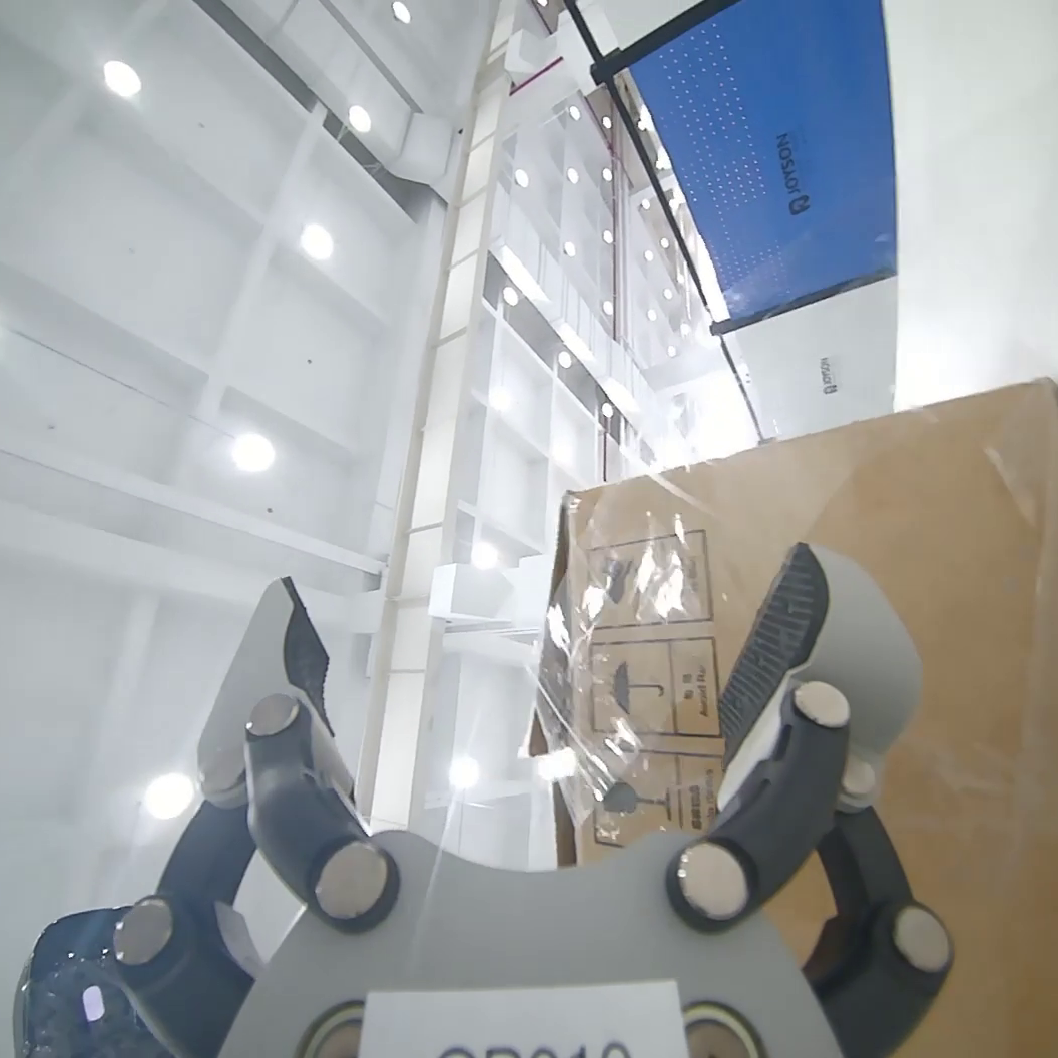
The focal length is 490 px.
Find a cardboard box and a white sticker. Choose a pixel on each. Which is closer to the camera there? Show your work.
Cardboard box: pixel (1022, 795), depth ≈ 10.4 cm
White sticker: pixel (594, 1019), depth ≈ 4.7 cm
Depths: 4.7 < 10.4
Answer: white sticker
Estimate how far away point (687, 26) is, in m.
1.571
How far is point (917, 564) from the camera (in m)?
0.127
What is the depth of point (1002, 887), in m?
0.103
